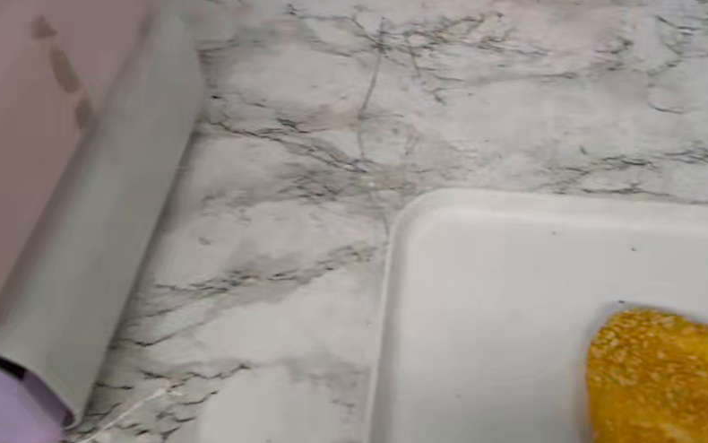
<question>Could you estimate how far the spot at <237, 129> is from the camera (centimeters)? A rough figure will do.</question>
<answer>Around 38cm</answer>
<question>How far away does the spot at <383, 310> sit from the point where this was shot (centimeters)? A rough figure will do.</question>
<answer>Around 28cm</answer>
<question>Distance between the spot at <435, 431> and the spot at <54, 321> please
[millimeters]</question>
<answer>Around 154mm</answer>
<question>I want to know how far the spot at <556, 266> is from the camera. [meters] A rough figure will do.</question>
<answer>Around 0.30m</answer>
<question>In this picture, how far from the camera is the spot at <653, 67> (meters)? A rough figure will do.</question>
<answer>Around 0.39m</answer>
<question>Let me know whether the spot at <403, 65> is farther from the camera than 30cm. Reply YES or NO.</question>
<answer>YES</answer>
